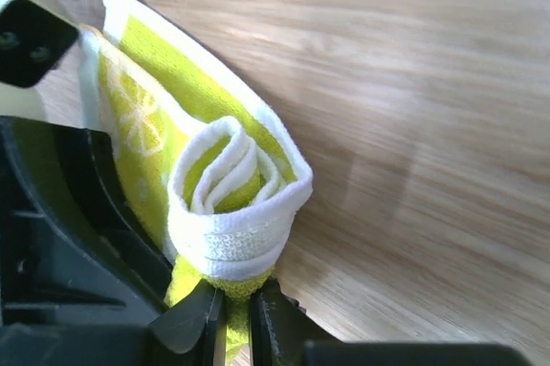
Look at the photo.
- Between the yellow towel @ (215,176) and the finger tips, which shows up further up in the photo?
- The yellow towel @ (215,176)
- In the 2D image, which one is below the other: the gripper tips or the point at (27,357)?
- The point at (27,357)
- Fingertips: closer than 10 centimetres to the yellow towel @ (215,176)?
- Yes
